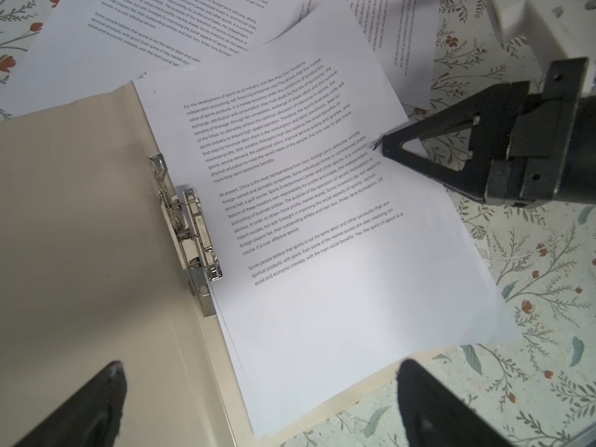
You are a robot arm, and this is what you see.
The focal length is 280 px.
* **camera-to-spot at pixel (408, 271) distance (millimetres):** 268
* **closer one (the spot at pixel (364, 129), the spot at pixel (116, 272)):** spot at pixel (116, 272)
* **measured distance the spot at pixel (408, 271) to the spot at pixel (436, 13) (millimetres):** 273
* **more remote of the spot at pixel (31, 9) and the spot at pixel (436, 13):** spot at pixel (436, 13)
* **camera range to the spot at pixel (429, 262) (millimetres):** 276
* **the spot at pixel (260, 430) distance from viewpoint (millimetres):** 217
